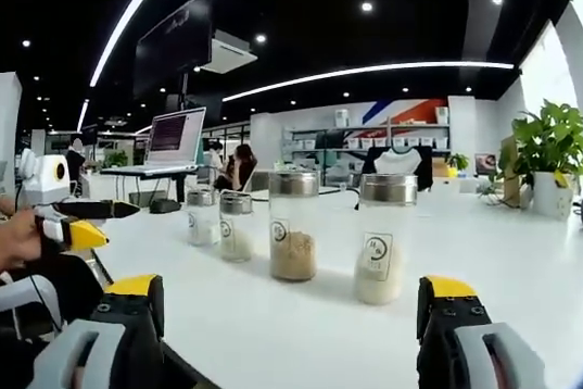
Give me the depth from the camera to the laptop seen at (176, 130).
87.5 cm

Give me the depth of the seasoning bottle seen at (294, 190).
22.8 cm

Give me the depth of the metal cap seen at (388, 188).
17.3 cm

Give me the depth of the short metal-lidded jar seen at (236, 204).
28.2 cm

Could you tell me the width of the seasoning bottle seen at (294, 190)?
4.5 cm

